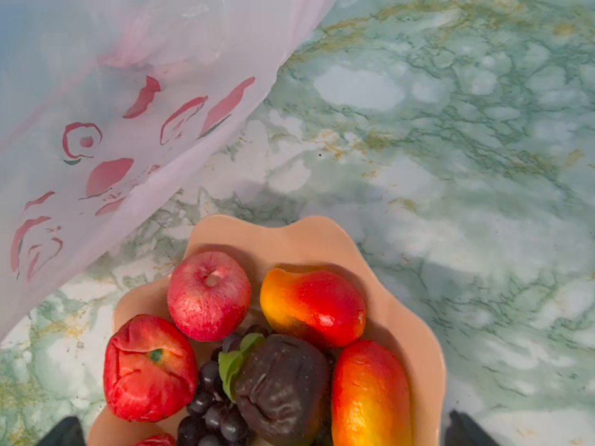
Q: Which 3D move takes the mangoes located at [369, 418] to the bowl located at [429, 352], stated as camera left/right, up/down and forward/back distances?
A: Right: 1.4 inches, then up: 1.2 inches, then forward: 0.4 inches
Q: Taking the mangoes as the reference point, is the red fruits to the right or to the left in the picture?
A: Left
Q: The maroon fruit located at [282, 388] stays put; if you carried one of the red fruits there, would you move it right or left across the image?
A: Right
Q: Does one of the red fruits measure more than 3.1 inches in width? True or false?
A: False
